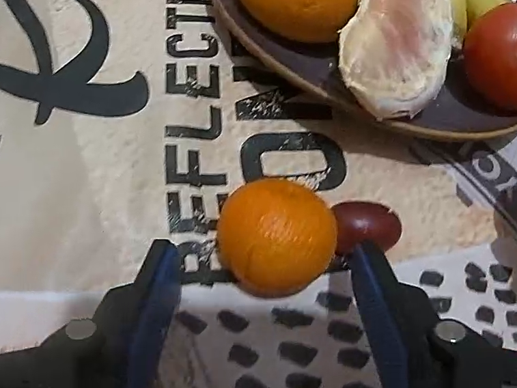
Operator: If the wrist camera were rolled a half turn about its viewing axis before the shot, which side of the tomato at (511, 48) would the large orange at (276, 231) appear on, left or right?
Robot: right
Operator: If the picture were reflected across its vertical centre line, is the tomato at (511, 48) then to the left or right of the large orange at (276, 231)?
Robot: left
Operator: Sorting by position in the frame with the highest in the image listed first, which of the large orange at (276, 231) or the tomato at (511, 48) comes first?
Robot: the tomato
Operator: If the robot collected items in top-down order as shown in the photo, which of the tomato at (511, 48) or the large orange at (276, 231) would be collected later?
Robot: the large orange
